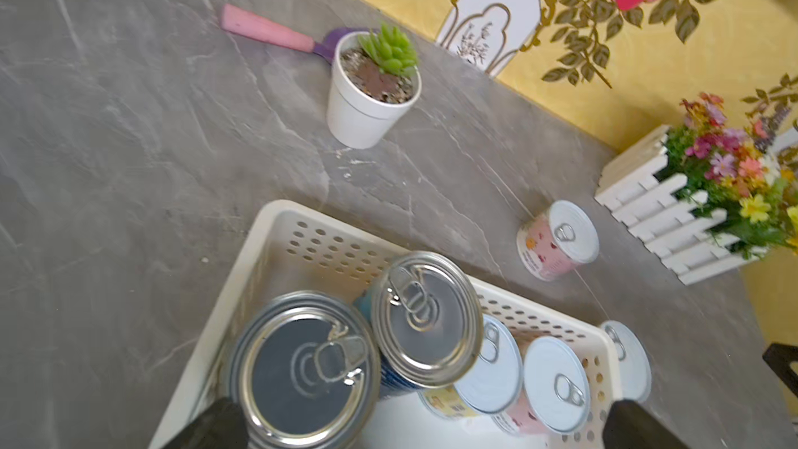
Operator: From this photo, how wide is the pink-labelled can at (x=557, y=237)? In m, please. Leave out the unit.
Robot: 0.096
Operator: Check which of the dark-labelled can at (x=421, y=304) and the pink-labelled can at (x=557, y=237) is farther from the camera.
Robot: pink-labelled can
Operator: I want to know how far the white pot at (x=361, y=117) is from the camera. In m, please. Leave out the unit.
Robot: 0.384
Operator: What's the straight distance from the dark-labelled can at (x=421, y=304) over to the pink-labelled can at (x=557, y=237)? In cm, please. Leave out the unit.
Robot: 23.5
